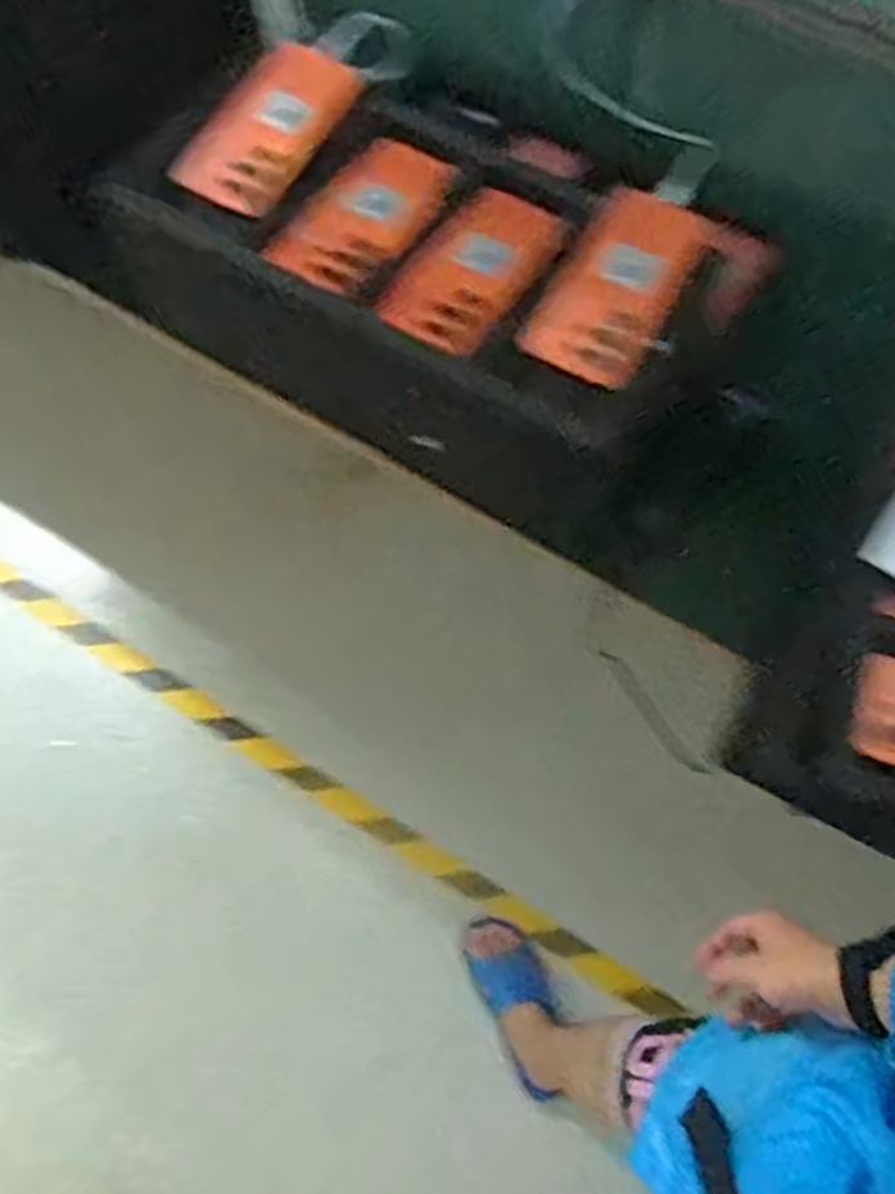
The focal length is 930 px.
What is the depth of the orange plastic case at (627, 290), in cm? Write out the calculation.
Endpoints: (671, 202), (569, 375)
Real size ≈ 16.3 cm
Size in the image = √((671 − 569)² + (375 − 202)²) = 201 px
Depth = focal length × real size / size in the image = 930 × 16.3 / 201 = 75.4 cm
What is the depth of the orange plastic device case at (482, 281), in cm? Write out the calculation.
Endpoints: (530, 202), (412, 337)
Real size ≈ 15.1 cm
Size in the image = √((530 − 412)² + (337 − 202)²) = 179 px
Depth = focal length × real size / size in the image = 930 × 15.1 / 179 = 78.5 cm
